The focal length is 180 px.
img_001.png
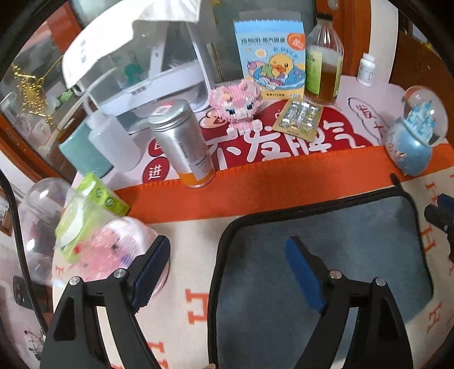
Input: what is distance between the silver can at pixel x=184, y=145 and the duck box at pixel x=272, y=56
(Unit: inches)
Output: 9.3
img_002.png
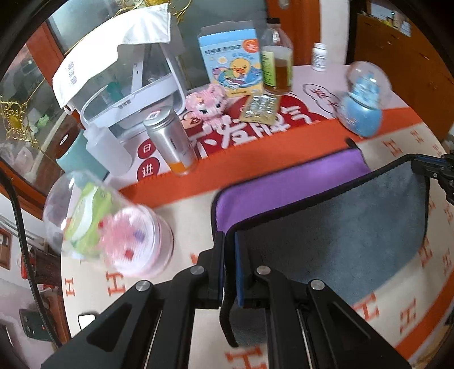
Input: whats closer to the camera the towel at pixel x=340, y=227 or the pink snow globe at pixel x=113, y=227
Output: towel
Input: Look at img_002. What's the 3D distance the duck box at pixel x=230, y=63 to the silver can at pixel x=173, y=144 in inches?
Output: 9.4
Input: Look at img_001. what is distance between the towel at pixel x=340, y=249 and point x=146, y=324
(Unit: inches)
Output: 10.0
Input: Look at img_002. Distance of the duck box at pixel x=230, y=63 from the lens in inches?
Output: 12.0
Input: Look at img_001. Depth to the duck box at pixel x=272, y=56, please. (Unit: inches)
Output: 9.3
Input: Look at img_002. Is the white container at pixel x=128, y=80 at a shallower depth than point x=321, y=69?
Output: Yes.
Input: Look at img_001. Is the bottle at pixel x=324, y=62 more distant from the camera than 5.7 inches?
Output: Yes.
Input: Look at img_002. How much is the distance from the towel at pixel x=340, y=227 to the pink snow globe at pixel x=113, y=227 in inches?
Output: 8.9
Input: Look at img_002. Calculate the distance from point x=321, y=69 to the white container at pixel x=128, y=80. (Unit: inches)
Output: 22.4
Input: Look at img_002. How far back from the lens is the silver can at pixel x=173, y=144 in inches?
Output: 9.5
